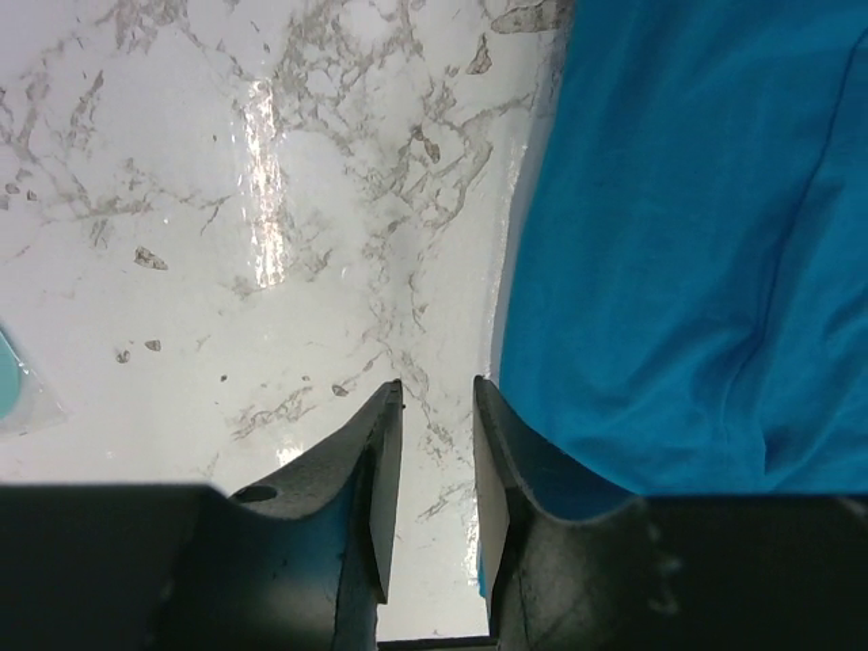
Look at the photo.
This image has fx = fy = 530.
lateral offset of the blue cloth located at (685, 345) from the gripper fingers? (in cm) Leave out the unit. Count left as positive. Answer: -9.9
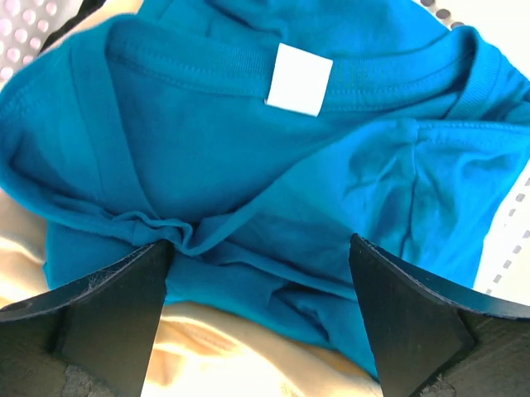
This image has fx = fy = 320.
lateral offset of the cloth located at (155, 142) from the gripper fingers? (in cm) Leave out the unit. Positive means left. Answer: 4.5
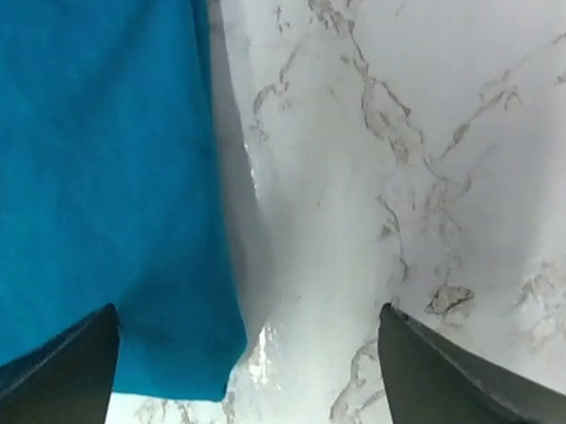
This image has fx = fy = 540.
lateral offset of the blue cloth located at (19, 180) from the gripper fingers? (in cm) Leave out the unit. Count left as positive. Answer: 6.7
